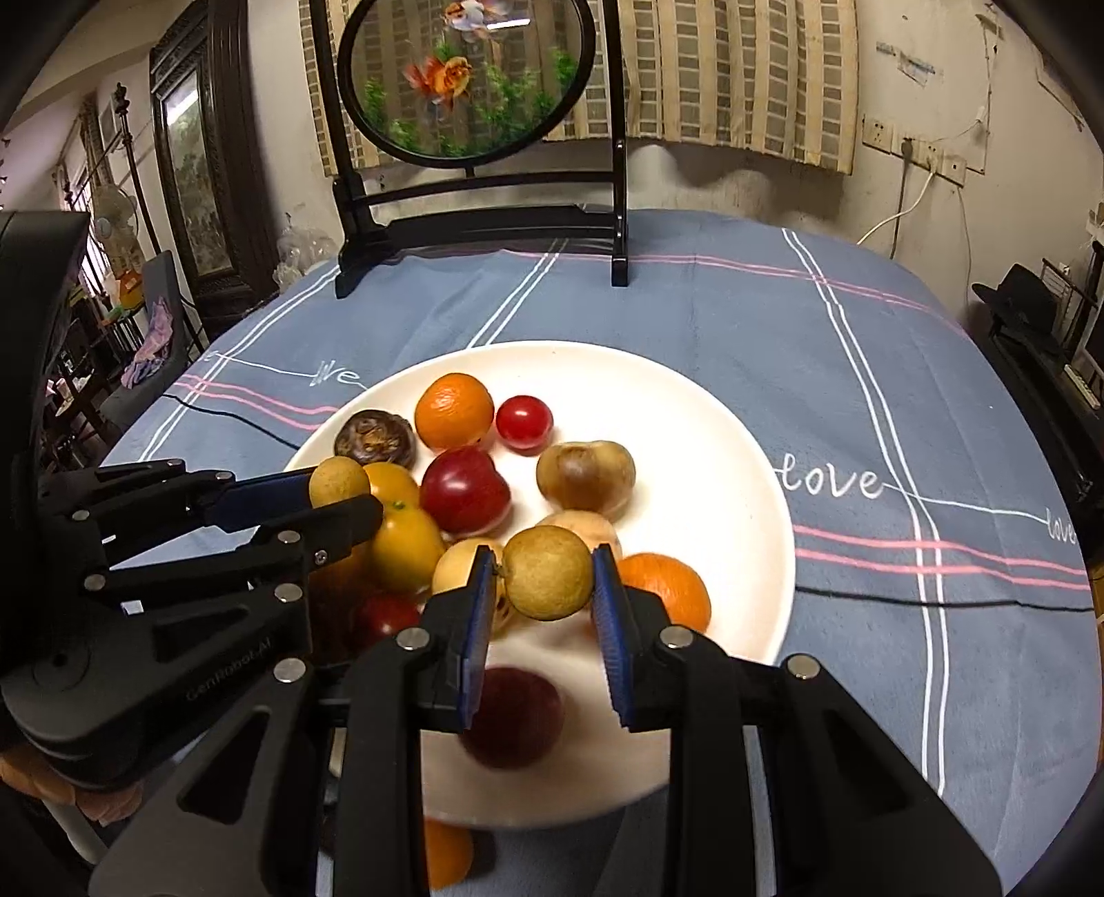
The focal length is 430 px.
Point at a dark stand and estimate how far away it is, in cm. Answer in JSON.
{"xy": [370, 244], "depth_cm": 48.6}
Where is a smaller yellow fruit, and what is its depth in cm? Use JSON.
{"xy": [339, 477], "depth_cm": 14.5}
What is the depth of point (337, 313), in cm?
42.7
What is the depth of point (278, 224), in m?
1.220
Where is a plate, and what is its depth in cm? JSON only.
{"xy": [707, 502], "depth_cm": 19.7}
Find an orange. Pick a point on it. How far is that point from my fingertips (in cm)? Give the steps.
Where the fingertips would meet: at (549, 568), depth ≈ 12.9 cm
Orange: at (454, 412), depth ≈ 21.3 cm
Ahead = object depth - fingertip depth = 21.3 - 12.9 = 8.4 cm
Right of the fingertips ≈ -4.8 cm
Down from the fingertips ≈ -5.6 cm
Straight-line distance = sqrt(ahead^2 + right^2 + down^2) = sqrt(8.4^2 + (-4.8)^2 + (-5.6)^2) = 11.2 cm
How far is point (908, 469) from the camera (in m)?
0.196
